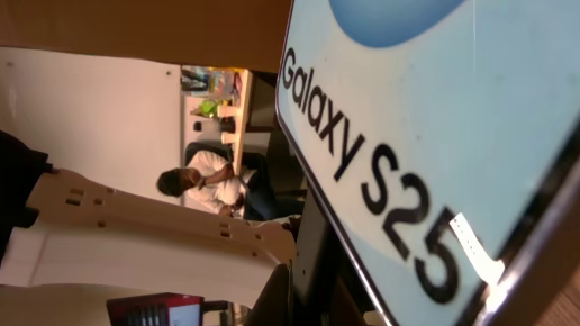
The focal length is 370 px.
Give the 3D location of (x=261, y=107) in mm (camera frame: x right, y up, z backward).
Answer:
(-193, 384, -2505)

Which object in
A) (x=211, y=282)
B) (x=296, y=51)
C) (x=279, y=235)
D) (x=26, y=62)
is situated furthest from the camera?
(x=26, y=62)

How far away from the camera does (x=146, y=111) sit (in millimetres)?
2582

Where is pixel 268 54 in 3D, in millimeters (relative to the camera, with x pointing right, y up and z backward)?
(-46, 231, -769)

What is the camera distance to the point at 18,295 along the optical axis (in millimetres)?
2842

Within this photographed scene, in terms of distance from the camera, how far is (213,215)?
0.296m

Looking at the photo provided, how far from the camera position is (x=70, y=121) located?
2.536 metres

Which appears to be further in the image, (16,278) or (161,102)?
(161,102)

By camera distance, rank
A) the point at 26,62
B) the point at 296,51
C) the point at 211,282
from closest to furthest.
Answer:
the point at 296,51 < the point at 211,282 < the point at 26,62

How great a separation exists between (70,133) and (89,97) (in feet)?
0.988

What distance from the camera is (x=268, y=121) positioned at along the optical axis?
2569 mm

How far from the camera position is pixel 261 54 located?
0.766 meters

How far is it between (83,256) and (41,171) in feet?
0.201

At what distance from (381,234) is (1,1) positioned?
0.775 m

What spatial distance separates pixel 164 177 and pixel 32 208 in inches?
99.29

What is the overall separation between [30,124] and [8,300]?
1.373 metres

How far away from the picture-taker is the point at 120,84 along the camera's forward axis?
247.9cm

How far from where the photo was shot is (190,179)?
263.8cm

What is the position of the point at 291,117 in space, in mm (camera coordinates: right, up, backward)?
(0, 9, -75)

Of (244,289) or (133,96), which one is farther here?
(133,96)

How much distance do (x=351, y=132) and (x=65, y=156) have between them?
9.933 ft

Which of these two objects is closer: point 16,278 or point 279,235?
point 16,278

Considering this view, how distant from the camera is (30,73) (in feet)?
7.751
